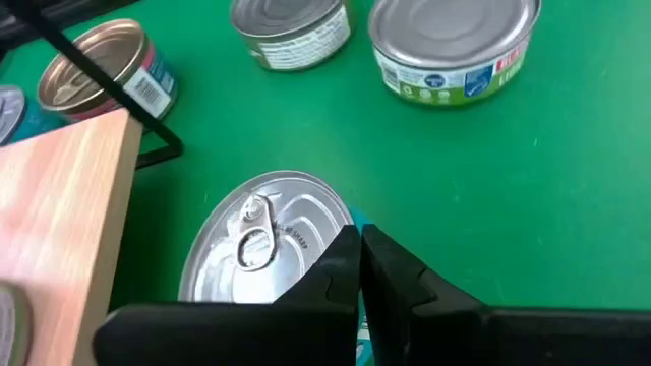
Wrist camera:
Tell me the distance between the shelf at x=61, y=193 and the blue tin at x=267, y=244.
0.123 m.

What's the distance to the mat at x=488, y=193 from the camera position?
0.156 m.

depth from camera for the shelf at x=61, y=193
0.170 m.

